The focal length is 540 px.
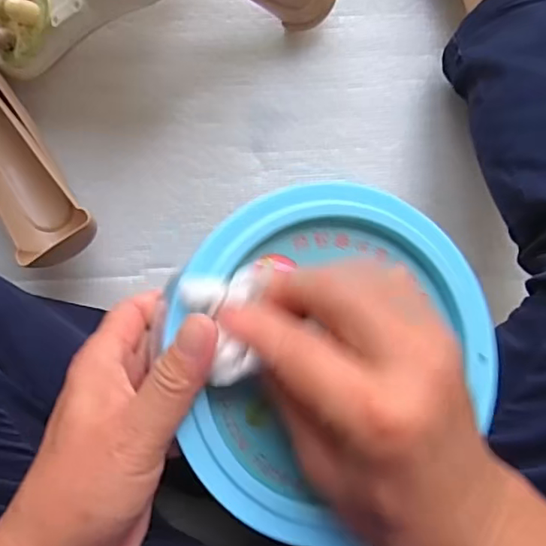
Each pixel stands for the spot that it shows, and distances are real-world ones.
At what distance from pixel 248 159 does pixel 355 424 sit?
0.400 metres

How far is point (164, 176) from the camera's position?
21.56 inches

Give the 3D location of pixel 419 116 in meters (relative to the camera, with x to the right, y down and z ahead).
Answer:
(0.150, -0.162, 0.567)

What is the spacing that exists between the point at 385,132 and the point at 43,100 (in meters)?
0.344

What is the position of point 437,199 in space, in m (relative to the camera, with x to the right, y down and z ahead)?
(0.167, -0.075, 0.562)

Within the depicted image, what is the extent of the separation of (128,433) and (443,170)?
447 millimetres

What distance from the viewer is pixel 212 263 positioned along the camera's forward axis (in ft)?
0.832

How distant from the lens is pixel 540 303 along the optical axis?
378 millimetres

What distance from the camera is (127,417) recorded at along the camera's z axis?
227 mm

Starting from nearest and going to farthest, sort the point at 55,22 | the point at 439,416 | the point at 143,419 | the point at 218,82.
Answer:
the point at 439,416
the point at 143,419
the point at 55,22
the point at 218,82

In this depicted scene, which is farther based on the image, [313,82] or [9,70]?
[313,82]

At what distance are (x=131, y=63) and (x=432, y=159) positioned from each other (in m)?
0.322

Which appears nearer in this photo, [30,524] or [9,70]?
[30,524]

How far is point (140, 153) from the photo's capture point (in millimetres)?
544

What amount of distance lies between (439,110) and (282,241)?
0.370m

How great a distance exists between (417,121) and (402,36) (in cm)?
9.0

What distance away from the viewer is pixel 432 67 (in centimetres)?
56.6

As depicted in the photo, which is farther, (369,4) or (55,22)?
(369,4)

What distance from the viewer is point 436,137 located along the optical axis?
1.858 feet

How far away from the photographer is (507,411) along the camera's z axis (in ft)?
1.160

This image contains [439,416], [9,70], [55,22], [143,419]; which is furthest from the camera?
[9,70]

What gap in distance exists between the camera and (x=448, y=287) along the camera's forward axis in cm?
29.4

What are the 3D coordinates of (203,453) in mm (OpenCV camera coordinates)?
(-32, 81, 242)
